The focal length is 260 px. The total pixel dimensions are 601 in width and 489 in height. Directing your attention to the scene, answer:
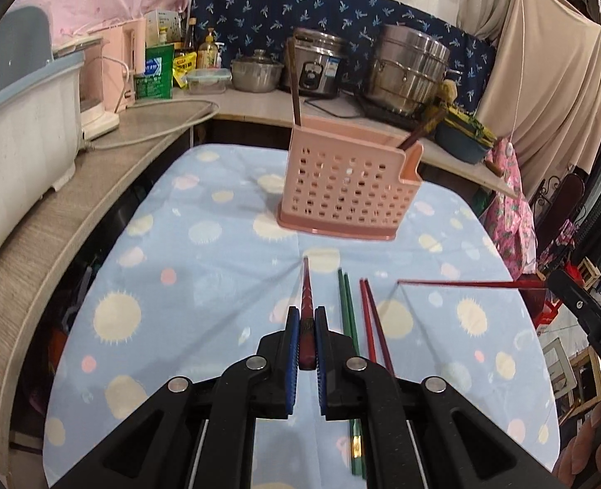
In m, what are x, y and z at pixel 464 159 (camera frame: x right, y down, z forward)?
(0.582, -0.304, 0.739)

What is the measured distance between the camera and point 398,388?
0.060m

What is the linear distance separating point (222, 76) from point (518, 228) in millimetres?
1265

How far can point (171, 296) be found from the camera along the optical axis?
25.2 cm

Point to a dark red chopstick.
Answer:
(306,285)

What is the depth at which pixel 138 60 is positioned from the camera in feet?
1.294

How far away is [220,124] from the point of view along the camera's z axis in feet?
2.156

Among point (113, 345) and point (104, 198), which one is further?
point (104, 198)

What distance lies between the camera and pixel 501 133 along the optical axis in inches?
35.05

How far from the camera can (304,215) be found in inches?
13.69

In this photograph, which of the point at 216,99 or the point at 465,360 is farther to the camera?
the point at 216,99

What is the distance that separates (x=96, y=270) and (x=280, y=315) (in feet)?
1.363

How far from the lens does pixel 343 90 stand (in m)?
1.064

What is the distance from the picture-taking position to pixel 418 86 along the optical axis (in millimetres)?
668

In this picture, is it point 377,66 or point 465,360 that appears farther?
point 377,66

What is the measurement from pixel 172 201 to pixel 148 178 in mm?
240

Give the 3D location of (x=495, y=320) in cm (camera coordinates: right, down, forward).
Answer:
(30.3, 11.8, 29.9)

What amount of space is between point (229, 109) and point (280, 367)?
2.269ft
